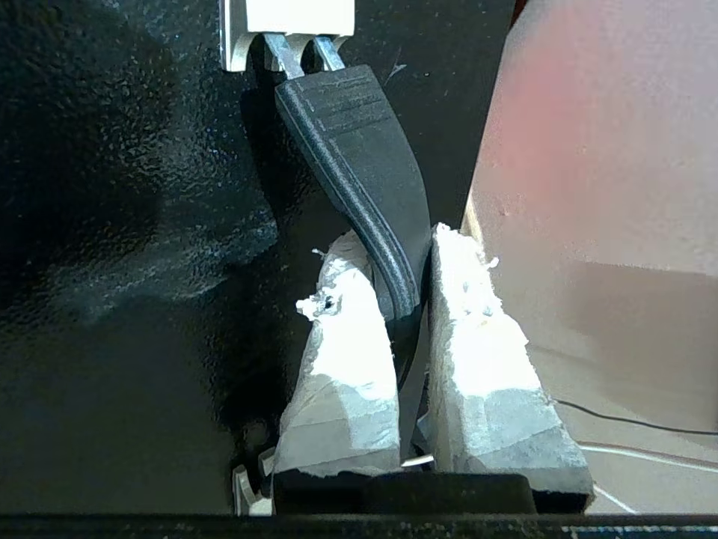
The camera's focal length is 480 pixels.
closest to cam between the spot at (x=200, y=194) and the spot at (x=676, y=346)?

The nearer one is the spot at (x=200, y=194).

When you look at this picture and think about how far things are from the camera, which would you say is nearer, the spot at (x=227, y=66) or the spot at (x=503, y=269)?

The spot at (x=227, y=66), I think.

I need to know: is the spot at (x=716, y=119) nearer the camera than the spot at (x=117, y=65) is? Reply YES or NO.

NO

The spot at (x=210, y=177): less than 200 mm from camera? Reply YES or NO.

YES

